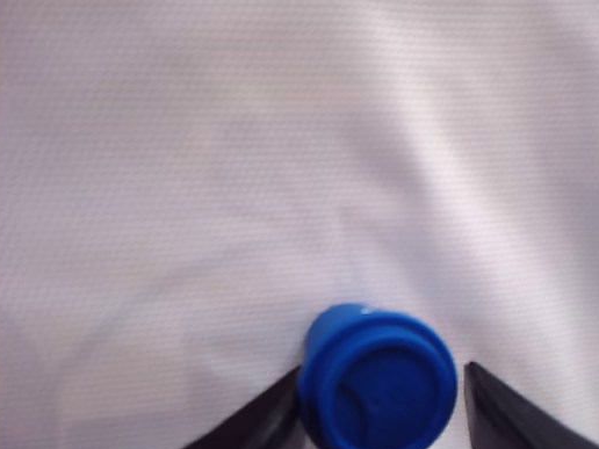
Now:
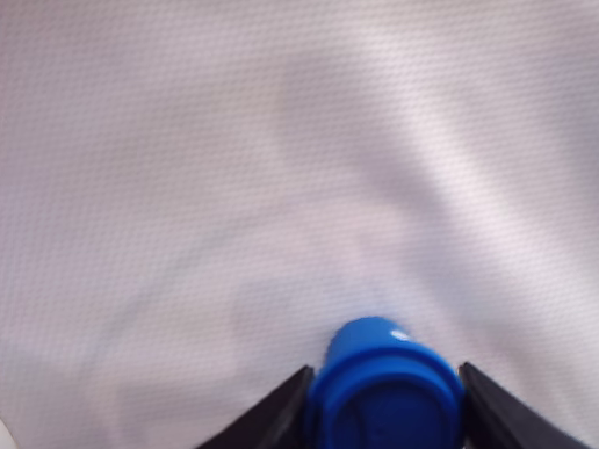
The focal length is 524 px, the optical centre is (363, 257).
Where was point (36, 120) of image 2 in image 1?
[31, 49]
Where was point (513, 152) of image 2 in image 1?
[493, 146]
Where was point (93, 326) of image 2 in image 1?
[58, 272]
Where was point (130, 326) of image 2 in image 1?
[98, 276]
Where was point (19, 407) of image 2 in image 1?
out of view
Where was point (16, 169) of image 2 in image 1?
[1, 97]
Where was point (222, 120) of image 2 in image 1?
[223, 76]
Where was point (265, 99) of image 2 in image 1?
[267, 62]
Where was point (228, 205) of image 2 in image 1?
[217, 162]
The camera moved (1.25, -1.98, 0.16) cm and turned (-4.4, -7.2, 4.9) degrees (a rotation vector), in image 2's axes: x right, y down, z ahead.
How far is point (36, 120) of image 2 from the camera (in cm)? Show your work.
In image 1: (31, 49)
Lens distortion: small
Corrected for the turn = (31, 49) rotated by (4.4, 7.2, -4.9) degrees = (91, 43)
Disparity in y = 43 − 120 = -77 px
Pixels from centre = 43 − 257 = -214 px
Depth = (focal length × move down − pixels from centre × move ahead) ÷ disparity = (524 × (-1.98) − (-214) × 0.16) ÷ (-77) = (-1037.52 − (-34.24)) ÷ (-77) = -1003.28 ÷ (-77) = 13.0 cm
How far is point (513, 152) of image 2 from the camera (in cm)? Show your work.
In image 1: (493, 146)
Lens distortion: small
Corrected for the turn = (493, 146) rotated by (4.4, 7.2, -4.9) degrees = (557, 83)
Disparity in y = 83 − 152 = -69 px
Pixels from centre = 83 − 257 = -174 px
Depth = (focal length × move down − pixels from centre × move ahead) ÷ disparity = (524 × (-1.98) − (-174) × 0.16) ÷ (-69) = (-1037.52 − (-27.84)) ÷ (-69) = -1009.68 ÷ (-69) = 14.6 cm
